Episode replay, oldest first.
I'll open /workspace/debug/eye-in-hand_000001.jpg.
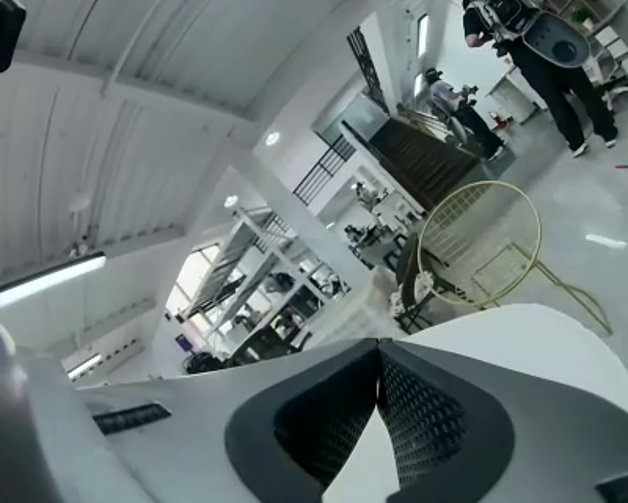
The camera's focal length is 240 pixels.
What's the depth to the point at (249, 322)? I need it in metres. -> 2.78
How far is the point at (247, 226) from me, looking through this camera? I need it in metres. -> 2.38
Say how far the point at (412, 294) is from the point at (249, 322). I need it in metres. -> 2.14
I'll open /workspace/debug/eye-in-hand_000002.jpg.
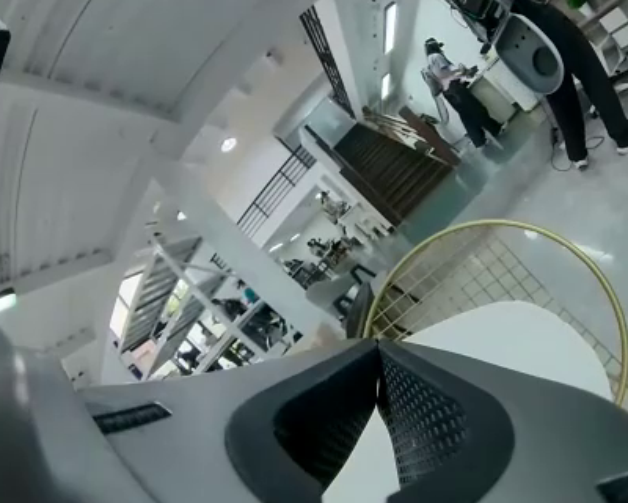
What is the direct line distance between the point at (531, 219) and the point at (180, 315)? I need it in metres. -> 2.59
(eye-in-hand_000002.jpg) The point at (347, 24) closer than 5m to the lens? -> yes
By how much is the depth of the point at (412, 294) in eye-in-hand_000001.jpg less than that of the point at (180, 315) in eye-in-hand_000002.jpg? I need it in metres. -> 0.62
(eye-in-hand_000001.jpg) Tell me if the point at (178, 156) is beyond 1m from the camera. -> yes
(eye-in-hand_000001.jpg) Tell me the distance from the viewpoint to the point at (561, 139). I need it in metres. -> 1.31
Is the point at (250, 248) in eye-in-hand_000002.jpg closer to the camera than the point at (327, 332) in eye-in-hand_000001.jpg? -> no
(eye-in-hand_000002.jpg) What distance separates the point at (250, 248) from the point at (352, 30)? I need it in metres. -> 2.83
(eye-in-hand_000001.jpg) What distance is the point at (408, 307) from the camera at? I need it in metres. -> 1.18
